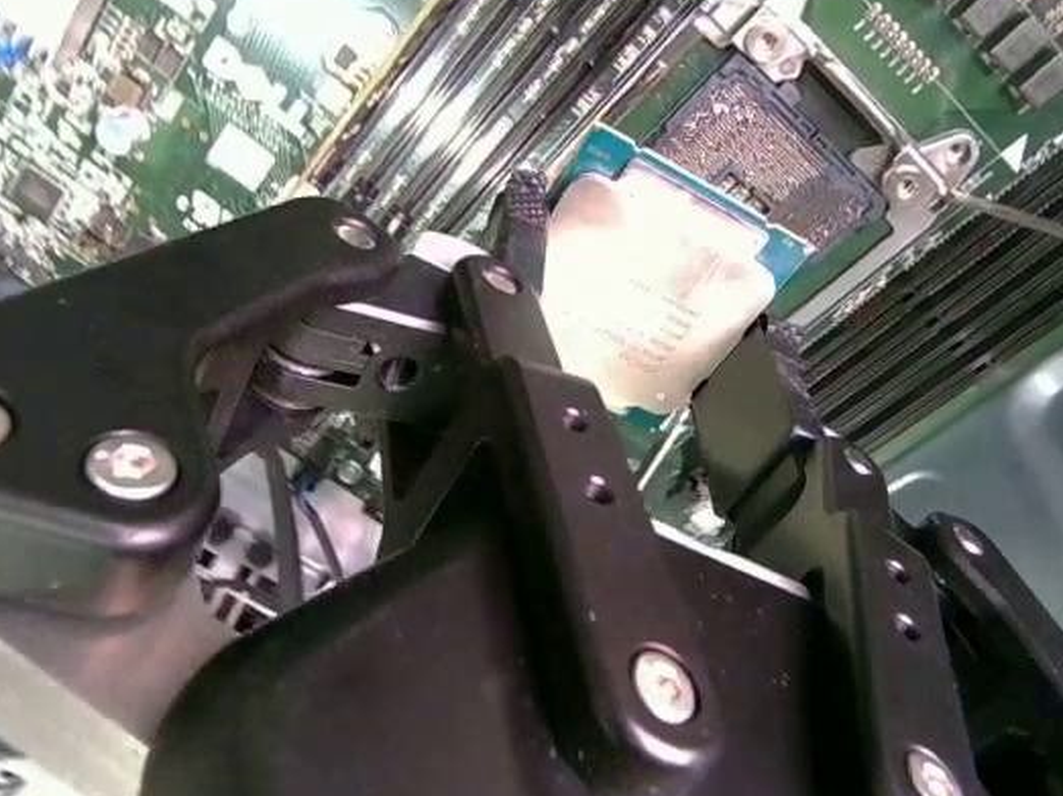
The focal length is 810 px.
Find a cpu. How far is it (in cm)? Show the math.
Position in the image: (666, 277)
Edge pixels: (547, 224), (735, 342)
Apparent size = √((735 - 547)² + (342 - 224)²) = 222 px
Real size ≈ 4.2 cm
Depth = focal length × real size / apparent size = 810 × 4.2 / 222 = 15.3 cm
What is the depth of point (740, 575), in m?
0.089
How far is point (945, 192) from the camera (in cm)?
18.2
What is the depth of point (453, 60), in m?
0.176
